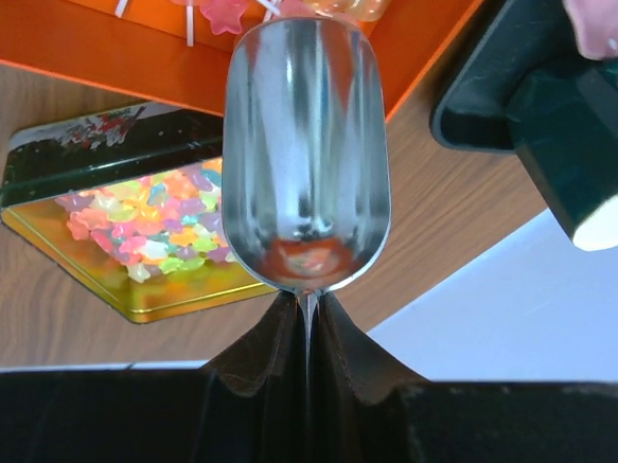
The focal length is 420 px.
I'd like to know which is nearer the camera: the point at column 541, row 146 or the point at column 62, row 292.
The point at column 541, row 146.
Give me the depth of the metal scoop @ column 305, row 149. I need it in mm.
Around 116 millimeters.
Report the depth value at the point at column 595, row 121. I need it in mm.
Around 238 millimeters.
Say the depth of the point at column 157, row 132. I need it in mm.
Around 219 millimeters.
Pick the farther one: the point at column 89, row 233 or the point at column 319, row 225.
The point at column 89, row 233.
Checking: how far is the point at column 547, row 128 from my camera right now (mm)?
Around 262 millimeters.
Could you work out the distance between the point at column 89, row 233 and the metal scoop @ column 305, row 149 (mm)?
Around 235 millimeters.
